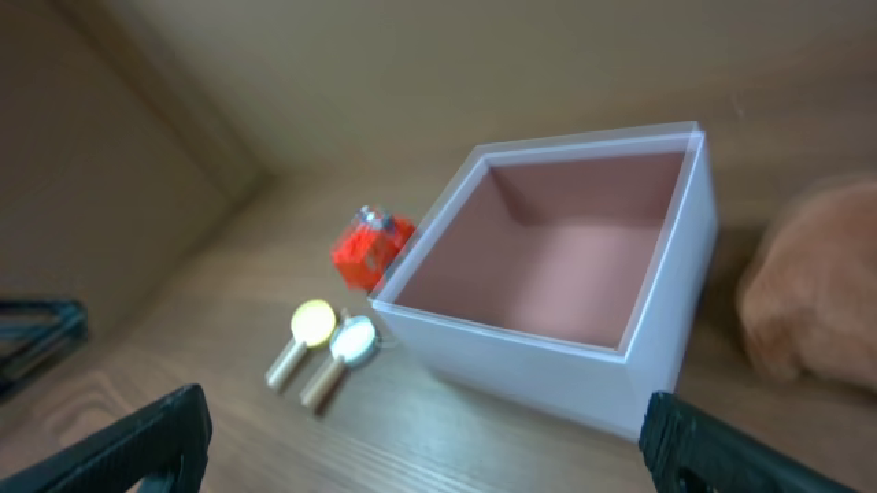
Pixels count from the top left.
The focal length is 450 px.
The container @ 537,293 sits 31.1 centimeters from the gripper's fingertips.
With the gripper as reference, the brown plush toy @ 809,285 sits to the right.
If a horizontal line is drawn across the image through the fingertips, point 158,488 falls below it.
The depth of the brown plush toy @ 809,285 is 21.8 centimeters.
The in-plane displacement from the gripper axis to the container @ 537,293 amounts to 8.9 centimeters right and 13.1 centimeters down.
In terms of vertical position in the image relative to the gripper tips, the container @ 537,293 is further up.
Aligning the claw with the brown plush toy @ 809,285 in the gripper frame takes 18.5 centimeters right and 3.8 centimeters down.
